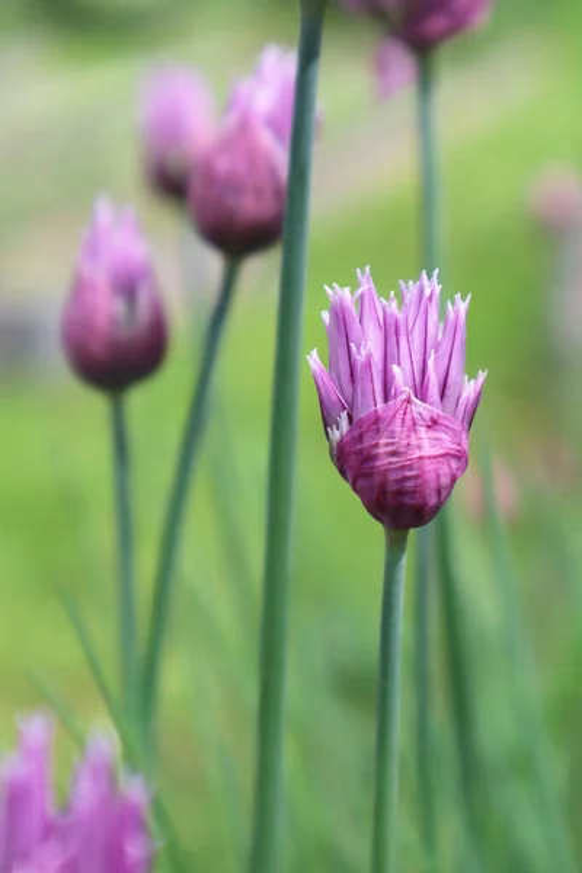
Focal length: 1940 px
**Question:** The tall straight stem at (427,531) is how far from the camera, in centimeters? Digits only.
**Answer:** 21.4

